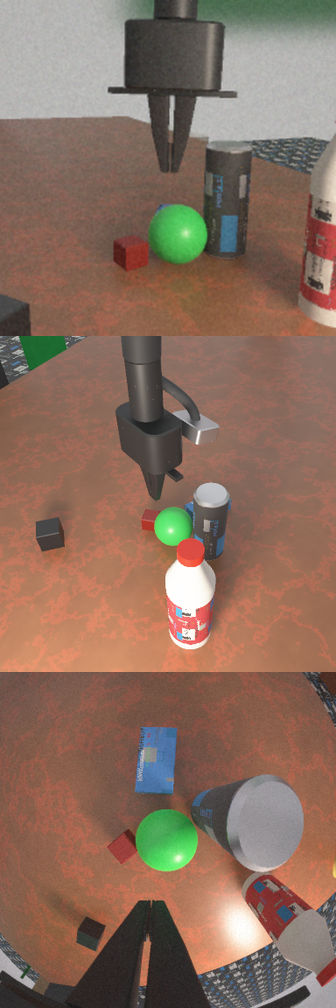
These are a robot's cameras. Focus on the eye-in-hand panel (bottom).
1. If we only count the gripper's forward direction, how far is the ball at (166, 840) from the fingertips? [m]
0.046 m
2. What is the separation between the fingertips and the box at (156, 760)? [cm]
14.3 cm
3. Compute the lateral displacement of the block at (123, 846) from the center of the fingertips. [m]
0.039 m to the left
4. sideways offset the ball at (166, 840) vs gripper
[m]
0.011 m to the right
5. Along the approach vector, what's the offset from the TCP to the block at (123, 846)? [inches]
3.3 in
